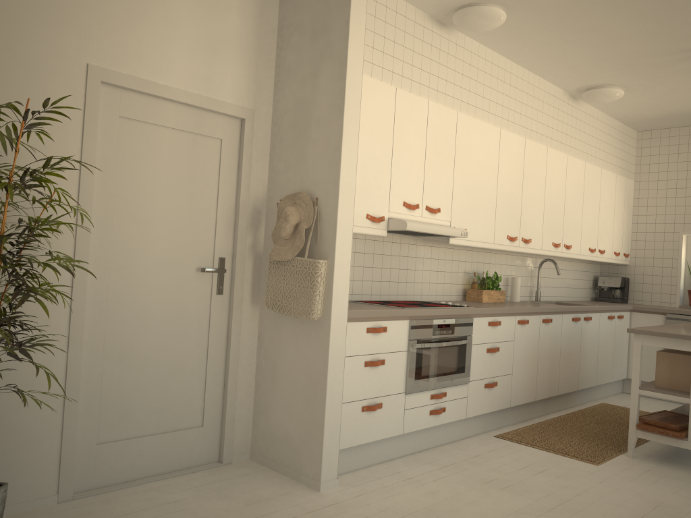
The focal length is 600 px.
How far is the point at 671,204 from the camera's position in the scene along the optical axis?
21.5ft

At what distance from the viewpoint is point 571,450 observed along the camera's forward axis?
4049mm

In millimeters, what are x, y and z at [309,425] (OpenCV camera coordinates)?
(-191, 907, 3168)

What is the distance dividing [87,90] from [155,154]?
45 cm

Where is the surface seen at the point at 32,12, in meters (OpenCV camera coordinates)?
(-1.36, -1.05, 2.60)

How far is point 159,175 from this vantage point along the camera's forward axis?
3.09 metres

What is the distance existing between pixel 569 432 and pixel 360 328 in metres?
2.22

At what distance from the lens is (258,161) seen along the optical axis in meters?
3.48

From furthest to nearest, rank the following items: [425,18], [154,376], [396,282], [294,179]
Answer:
[396,282] → [425,18] → [294,179] → [154,376]

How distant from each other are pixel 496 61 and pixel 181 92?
265 cm

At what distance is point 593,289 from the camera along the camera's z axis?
273 inches

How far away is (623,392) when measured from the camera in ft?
20.7

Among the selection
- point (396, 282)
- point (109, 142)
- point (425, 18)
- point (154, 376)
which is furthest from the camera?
point (396, 282)

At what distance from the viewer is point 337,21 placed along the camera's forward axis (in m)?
3.18

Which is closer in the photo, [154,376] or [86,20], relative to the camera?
[86,20]

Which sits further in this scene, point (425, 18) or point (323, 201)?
point (425, 18)

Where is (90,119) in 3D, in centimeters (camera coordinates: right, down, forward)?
(-119, -63, 279)

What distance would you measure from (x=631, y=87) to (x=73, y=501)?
5260 millimetres

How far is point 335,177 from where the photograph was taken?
3129mm

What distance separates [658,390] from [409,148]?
2286 millimetres

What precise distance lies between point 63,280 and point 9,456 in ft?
2.59

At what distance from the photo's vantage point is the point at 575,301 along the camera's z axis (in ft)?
20.6

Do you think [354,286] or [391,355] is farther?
[354,286]
